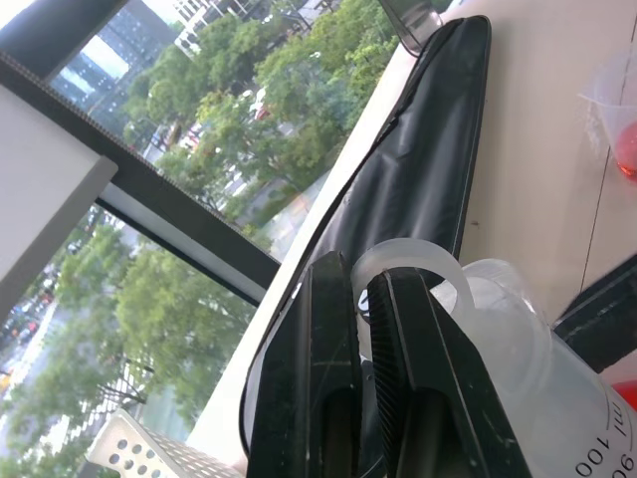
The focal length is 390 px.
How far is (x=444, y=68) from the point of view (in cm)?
50.3

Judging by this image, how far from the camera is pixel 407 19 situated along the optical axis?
1.960 feet

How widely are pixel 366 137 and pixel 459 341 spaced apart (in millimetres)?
594

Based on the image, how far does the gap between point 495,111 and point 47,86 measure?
1.985 ft

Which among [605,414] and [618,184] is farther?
[618,184]

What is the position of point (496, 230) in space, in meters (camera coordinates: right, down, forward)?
(0.158, -0.010, 0.356)

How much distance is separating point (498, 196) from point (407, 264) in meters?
0.321

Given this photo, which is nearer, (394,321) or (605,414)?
(394,321)

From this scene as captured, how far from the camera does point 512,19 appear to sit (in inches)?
20.73

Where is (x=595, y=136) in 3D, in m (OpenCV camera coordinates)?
(0.241, -0.092, 0.344)

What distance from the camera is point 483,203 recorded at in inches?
14.94

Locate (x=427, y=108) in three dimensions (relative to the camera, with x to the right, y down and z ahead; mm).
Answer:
(132, -164, 487)

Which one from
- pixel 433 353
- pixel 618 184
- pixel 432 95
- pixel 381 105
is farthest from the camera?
pixel 381 105

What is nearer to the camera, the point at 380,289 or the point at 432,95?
the point at 380,289

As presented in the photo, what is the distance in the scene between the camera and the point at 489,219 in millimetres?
367

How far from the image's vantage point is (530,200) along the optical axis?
0.352m

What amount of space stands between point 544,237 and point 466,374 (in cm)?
30.8

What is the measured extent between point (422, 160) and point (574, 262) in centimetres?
20.4

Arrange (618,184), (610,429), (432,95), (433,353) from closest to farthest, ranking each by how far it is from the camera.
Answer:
1. (433,353)
2. (610,429)
3. (618,184)
4. (432,95)

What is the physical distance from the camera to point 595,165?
330 mm

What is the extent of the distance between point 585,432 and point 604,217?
0.254 metres

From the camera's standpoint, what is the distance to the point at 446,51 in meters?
0.523

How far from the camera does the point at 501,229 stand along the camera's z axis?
0.353 meters
